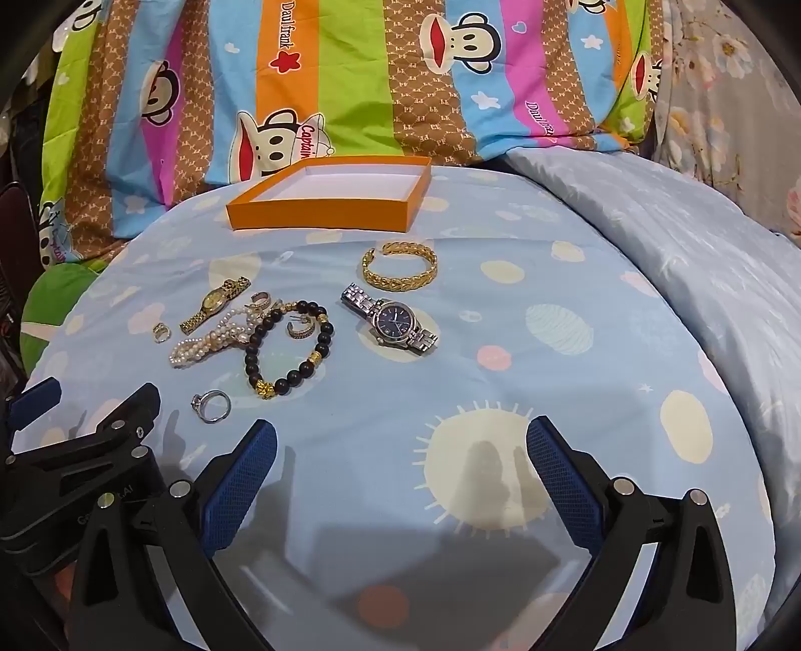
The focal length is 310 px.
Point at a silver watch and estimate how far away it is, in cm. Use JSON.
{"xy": [393, 322], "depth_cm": 17.8}
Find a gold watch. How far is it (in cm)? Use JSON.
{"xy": [218, 297], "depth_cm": 20.9}
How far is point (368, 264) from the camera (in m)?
0.238
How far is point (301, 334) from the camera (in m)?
0.183
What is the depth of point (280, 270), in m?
0.237
